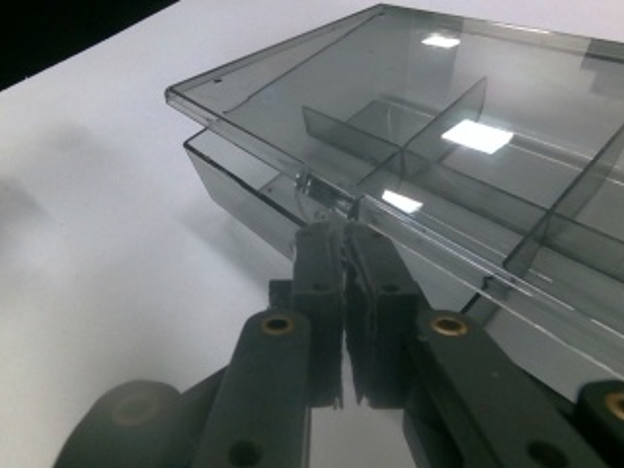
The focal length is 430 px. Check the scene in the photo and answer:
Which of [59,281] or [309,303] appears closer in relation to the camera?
[309,303]

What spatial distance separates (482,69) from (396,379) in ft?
0.544

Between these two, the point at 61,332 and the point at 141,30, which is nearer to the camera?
the point at 61,332

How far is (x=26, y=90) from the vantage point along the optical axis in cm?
35.9

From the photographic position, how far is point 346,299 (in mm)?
83

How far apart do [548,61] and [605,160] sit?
0.152 feet

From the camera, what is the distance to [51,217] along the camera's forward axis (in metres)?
0.230

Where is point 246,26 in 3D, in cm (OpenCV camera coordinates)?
(-5.4, -17.1, 34.5)

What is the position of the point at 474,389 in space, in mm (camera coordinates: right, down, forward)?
(21, 20, 54)

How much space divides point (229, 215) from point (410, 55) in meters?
0.121

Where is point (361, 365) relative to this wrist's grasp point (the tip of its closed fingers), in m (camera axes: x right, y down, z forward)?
(0.003, 0.018, -0.034)

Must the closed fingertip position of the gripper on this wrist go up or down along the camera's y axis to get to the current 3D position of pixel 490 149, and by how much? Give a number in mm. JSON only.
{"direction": "up", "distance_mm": 45}

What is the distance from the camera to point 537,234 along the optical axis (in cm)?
13.8

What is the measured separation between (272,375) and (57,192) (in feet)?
0.791

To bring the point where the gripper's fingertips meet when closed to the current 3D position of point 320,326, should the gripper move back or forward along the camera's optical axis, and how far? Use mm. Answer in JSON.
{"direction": "back", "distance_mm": 39}

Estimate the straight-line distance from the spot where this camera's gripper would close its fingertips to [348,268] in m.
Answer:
0.027

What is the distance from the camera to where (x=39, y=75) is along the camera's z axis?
14.88 inches

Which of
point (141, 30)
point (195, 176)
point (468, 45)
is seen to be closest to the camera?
point (468, 45)

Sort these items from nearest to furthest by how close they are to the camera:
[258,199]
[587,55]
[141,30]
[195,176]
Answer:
[258,199] < [587,55] < [195,176] < [141,30]

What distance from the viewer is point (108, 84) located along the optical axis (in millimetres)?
329

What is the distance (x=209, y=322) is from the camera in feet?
0.536

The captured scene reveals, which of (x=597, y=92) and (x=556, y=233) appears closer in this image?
(x=556, y=233)

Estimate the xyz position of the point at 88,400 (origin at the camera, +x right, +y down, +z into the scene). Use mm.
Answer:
(-82, 61, 152)

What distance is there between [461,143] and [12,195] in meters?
0.260

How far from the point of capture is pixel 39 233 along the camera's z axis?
0.224 meters

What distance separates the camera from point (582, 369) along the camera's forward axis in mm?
110
